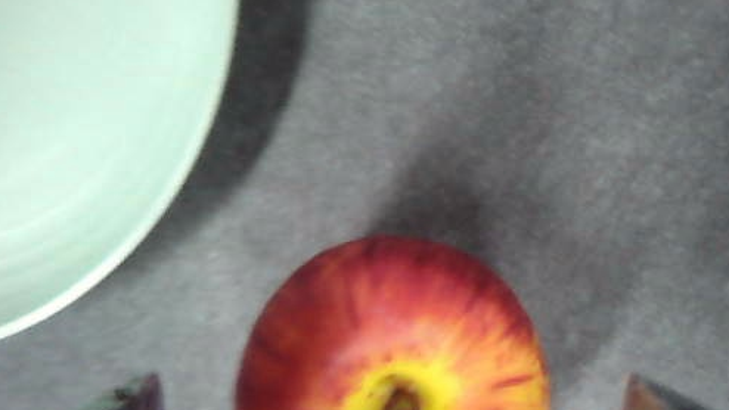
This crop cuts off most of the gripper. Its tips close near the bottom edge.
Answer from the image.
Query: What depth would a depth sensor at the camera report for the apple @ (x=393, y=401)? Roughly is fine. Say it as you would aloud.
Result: Fourteen centimetres
